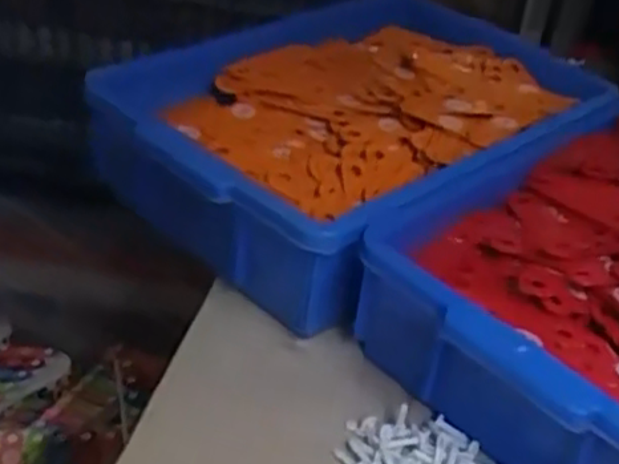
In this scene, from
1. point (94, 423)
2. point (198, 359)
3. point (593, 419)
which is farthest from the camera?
point (94, 423)

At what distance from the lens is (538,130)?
58.1 centimetres

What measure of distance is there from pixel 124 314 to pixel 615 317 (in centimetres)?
74.7

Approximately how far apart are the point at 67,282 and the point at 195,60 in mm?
583

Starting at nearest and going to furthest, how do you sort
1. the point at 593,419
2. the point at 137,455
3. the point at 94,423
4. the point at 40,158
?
the point at 593,419, the point at 137,455, the point at 94,423, the point at 40,158

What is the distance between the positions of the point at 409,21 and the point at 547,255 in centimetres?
30.7

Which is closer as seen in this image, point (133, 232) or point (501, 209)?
point (501, 209)

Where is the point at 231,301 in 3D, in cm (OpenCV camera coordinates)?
(-5.2, 4.7, 55.0)

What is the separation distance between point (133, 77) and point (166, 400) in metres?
0.22

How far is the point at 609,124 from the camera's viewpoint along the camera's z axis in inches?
24.03

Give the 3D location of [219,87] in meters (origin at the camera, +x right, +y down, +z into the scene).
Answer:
(-0.068, -0.111, 0.629)

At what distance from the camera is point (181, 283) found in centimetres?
107.9

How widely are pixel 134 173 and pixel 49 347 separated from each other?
0.63 meters

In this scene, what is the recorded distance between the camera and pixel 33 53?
108.1 centimetres

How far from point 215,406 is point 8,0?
29.92 inches

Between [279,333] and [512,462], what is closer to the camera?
[512,462]

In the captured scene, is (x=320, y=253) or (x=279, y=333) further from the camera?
(x=279, y=333)

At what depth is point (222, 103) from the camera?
2.085 ft

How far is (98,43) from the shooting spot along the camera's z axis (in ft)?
3.39

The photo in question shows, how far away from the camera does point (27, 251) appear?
3.664 ft

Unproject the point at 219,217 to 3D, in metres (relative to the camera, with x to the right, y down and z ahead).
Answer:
(-0.055, -0.009, 0.505)

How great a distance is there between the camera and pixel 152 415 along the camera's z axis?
1.574 feet

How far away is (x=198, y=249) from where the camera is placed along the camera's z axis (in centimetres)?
56.2
